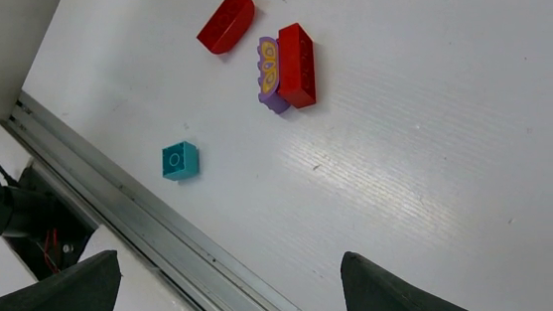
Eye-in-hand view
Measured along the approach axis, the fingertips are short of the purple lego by 24.8 centimeters.
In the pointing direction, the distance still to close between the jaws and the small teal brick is 20.9 centimeters.
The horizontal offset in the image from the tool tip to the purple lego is 2.7 centimeters right.
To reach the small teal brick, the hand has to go left.
